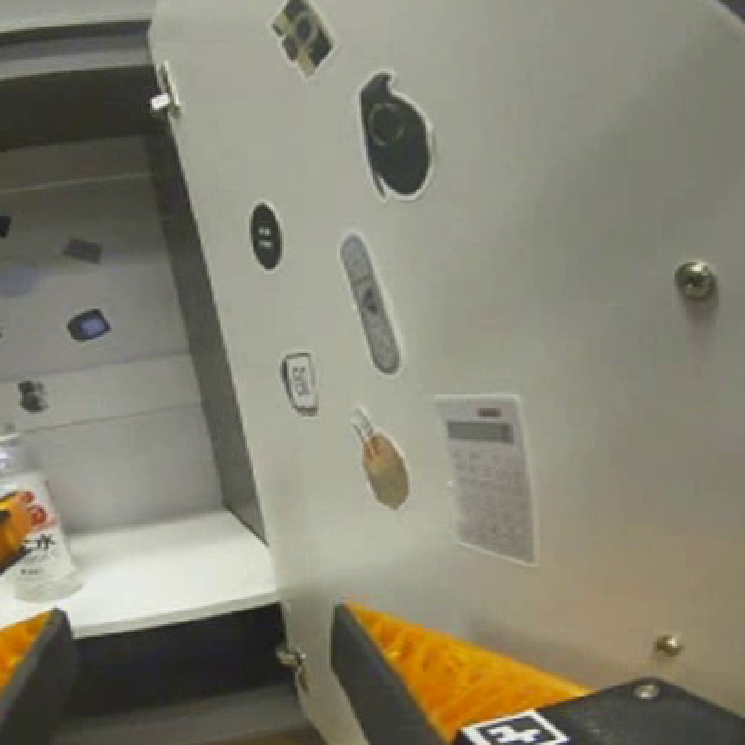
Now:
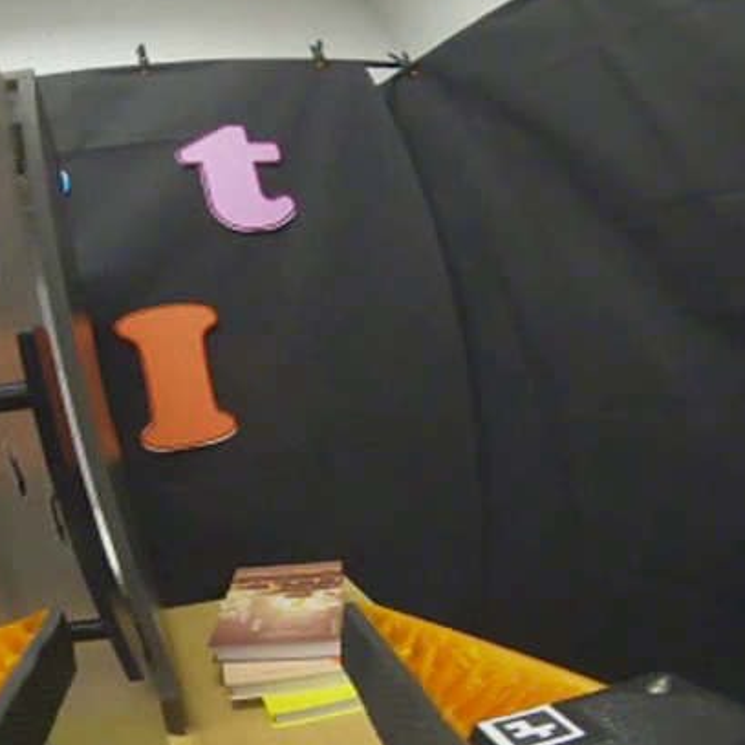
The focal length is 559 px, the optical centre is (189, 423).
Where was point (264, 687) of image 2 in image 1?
hidden
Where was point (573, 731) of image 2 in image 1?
on the gripper
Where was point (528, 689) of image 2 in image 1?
on the gripper
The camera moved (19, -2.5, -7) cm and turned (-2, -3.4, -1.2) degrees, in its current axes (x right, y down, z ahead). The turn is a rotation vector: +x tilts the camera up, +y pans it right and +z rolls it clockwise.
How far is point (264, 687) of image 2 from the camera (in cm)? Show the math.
In image 1: hidden, so can't triangulate
Depth by eye ≈ 68.1 cm
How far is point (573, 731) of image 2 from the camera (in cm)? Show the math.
In image 1: it moves with the camera, so can't triangulate
Depth by eye ≈ 5.9 cm
